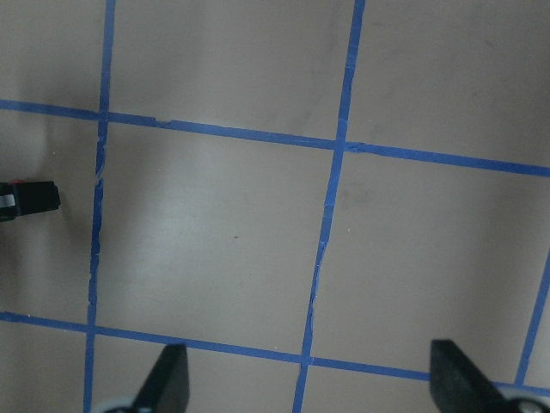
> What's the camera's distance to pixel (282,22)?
Its depth is about 391 millimeters.
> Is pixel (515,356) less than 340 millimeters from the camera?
no
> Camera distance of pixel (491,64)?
Its depth is about 388 millimeters.
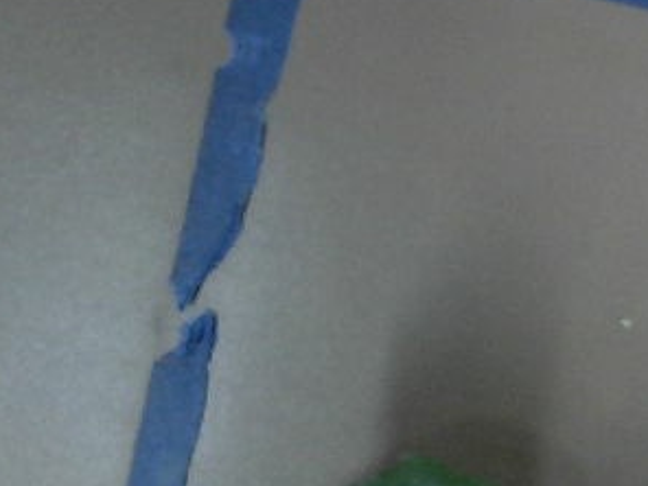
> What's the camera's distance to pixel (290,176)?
Its depth is about 152 millimeters.
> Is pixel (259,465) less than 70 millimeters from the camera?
no
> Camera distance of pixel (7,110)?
Its depth is about 159 millimeters.
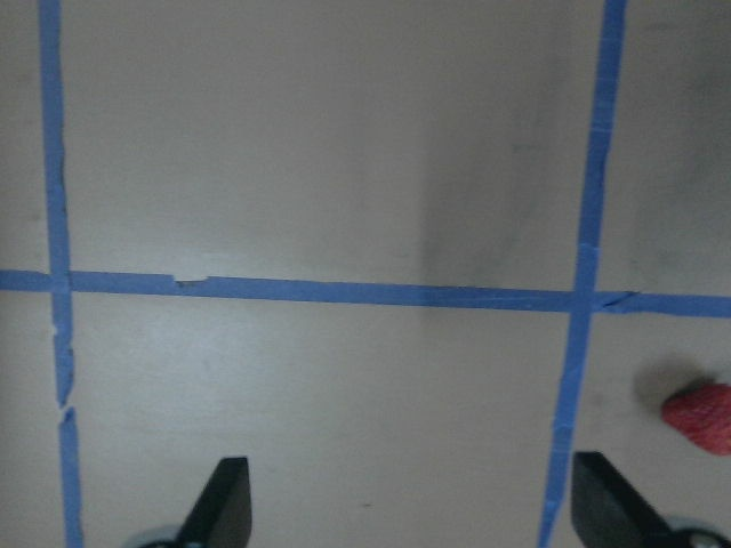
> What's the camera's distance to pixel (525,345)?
Its depth is about 249 millimeters.
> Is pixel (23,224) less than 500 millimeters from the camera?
yes
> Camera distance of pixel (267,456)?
Its depth is about 264 millimeters.
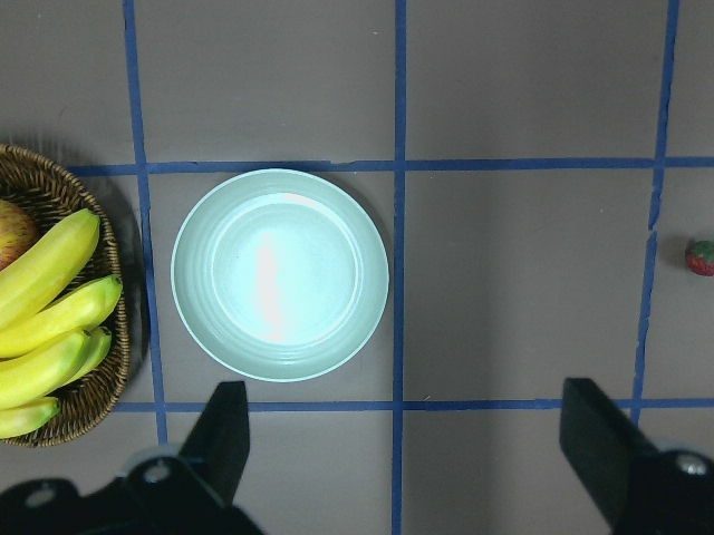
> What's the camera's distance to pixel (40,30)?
Its depth is about 461 millimeters.
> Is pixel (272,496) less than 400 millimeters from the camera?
no
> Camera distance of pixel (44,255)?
Its depth is about 425 millimeters.
